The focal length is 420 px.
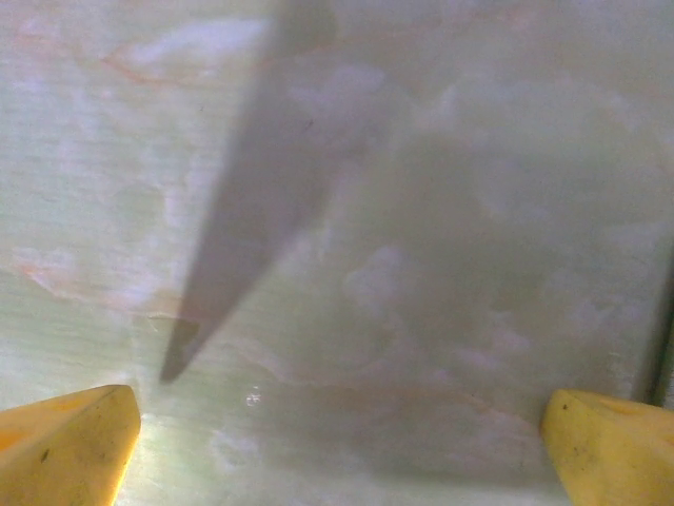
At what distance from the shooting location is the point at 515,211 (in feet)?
0.286

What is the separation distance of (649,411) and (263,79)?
0.325ft

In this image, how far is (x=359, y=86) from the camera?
0.086 metres

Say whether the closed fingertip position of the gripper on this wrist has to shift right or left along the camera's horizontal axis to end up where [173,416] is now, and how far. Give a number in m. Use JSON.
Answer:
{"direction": "left", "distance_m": 0.040}

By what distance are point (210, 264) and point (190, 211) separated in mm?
12

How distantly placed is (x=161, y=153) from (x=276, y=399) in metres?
0.061

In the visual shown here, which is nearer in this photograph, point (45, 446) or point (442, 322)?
point (45, 446)

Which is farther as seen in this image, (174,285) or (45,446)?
(174,285)

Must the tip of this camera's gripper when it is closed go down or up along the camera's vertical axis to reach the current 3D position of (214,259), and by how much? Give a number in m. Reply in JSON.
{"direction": "up", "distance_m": 0.028}

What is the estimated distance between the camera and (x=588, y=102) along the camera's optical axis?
0.274 ft

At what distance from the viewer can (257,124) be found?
0.288ft

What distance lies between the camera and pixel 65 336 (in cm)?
9.7

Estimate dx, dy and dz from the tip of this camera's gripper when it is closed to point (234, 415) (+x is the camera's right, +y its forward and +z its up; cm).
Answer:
(-2.5, 0.2, -0.9)

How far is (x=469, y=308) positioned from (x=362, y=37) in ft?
0.201

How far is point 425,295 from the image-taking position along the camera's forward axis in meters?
0.091

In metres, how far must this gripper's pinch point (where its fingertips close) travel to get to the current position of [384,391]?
0.010

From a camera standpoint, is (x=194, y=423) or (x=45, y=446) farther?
(x=194, y=423)

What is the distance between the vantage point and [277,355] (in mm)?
95

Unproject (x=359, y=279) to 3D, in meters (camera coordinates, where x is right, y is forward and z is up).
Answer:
(0.005, 0.091, -0.006)

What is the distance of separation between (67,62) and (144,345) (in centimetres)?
6.4

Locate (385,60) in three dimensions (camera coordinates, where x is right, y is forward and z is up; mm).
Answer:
(10, 85, 39)

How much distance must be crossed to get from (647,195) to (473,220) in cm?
3.6

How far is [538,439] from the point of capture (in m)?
0.094

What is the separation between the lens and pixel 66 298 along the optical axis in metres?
0.096

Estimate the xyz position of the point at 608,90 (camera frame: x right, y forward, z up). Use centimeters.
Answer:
(5.5, 8.3, 3.3)
